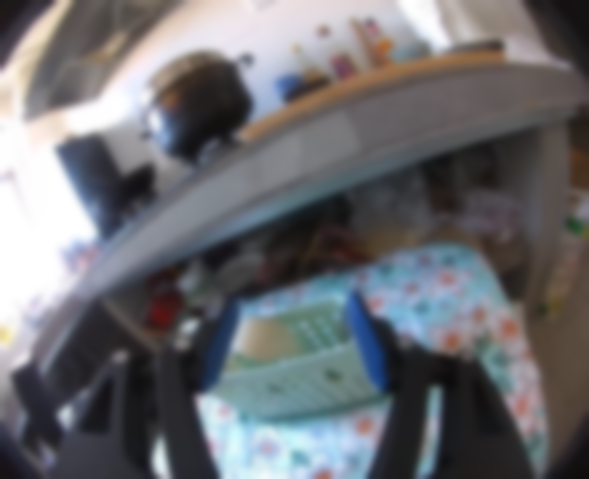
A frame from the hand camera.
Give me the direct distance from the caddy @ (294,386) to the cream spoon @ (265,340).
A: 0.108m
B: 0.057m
B
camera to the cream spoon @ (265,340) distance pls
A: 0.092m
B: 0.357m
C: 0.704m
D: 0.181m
D
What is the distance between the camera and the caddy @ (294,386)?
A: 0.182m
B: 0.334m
A
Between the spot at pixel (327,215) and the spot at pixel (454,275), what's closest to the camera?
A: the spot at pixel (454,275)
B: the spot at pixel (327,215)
A
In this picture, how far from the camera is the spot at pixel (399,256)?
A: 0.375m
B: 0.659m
A
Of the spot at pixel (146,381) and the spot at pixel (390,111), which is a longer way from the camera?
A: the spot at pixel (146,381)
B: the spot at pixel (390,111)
B
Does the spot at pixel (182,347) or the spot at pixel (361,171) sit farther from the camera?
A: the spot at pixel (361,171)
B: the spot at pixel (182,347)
A
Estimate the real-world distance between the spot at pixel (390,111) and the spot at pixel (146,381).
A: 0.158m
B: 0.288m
B
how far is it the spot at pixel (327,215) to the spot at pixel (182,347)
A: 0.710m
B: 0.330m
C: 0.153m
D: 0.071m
A
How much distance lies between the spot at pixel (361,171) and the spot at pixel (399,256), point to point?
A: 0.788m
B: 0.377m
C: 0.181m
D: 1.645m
C
